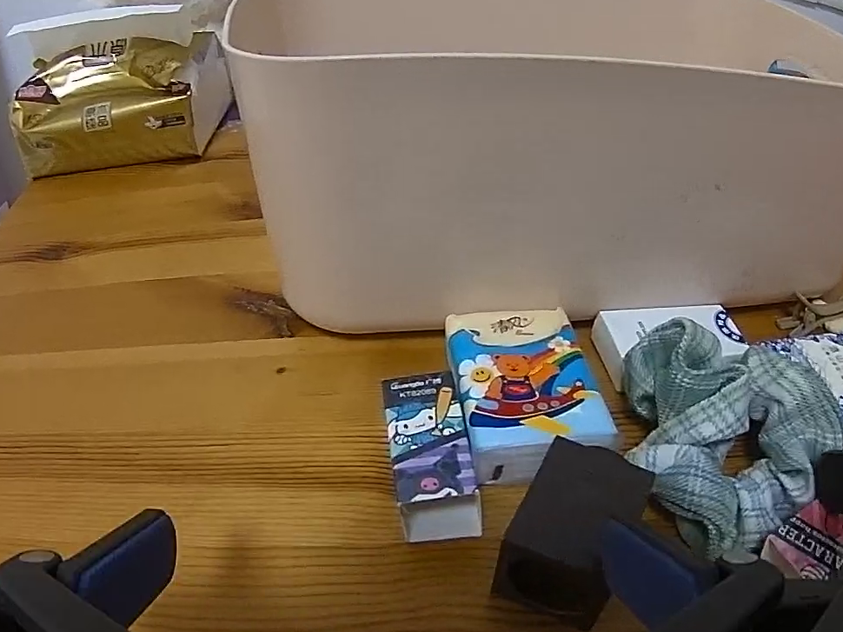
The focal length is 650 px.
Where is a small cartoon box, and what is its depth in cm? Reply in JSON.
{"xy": [433, 460], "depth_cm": 18.6}
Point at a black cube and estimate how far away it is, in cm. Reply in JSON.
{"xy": [564, 534], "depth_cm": 15.8}
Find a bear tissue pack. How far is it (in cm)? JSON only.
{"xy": [525, 390], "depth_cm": 20.8}
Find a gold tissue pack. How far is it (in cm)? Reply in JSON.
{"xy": [103, 116], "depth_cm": 36.1}
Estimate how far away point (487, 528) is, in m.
0.196
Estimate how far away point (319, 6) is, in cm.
31.9
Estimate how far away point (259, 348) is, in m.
0.257
